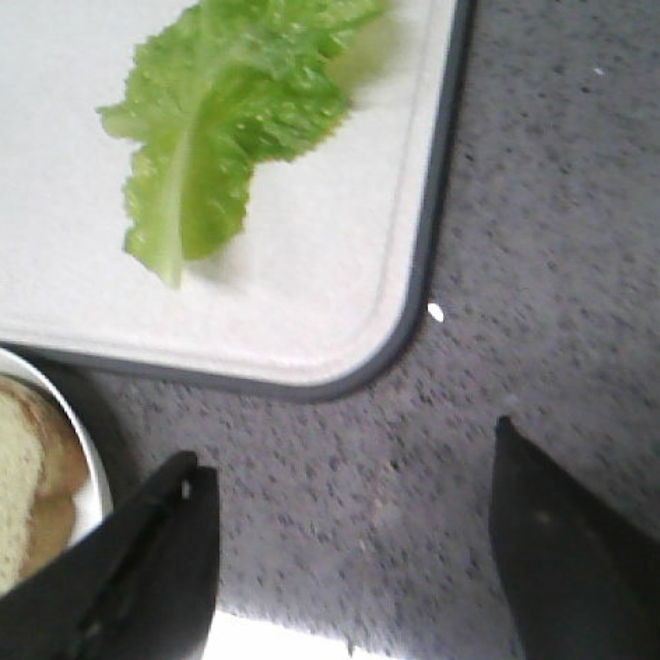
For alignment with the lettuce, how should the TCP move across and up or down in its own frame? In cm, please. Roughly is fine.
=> 5 left, 5 up
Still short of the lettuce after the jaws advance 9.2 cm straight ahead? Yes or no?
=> yes
